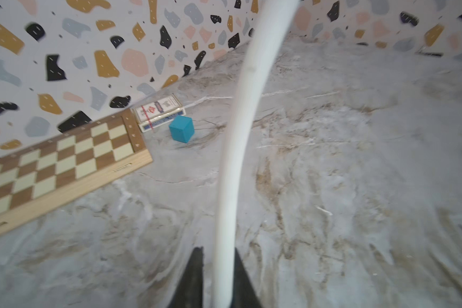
**In this picture, how far from the camera is the card box? Spell it out.**
Thirty-three centimetres

**For a two-finger grasp, how wide is the blue cube? Spell it out.**
Four centimetres

**Any idea how far the card box near (159, 113) is from the blue cube near (181, 129)? Spell it out.**
Eight centimetres

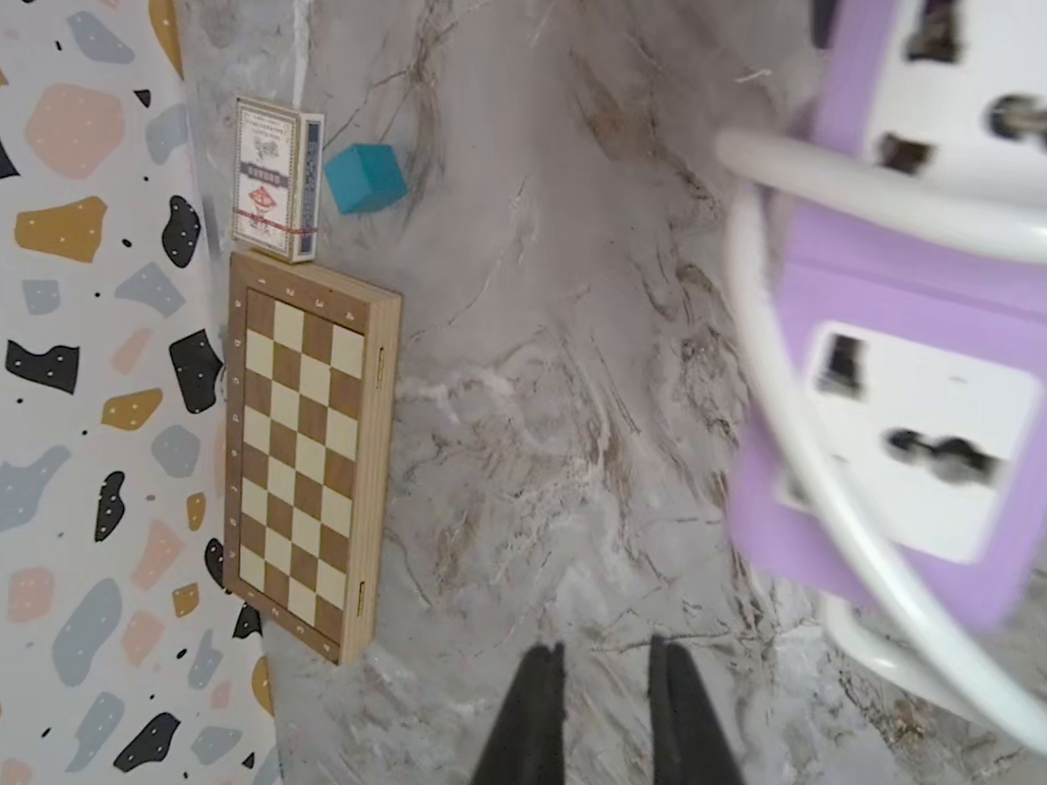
**In this picture, how far from the camera is the card box? Spell it out.**
Forty-three centimetres

**Any idea how far the wooden chessboard near (307, 454) is from the small teal cube near (365, 178)? Spell it out.**
Seventeen centimetres

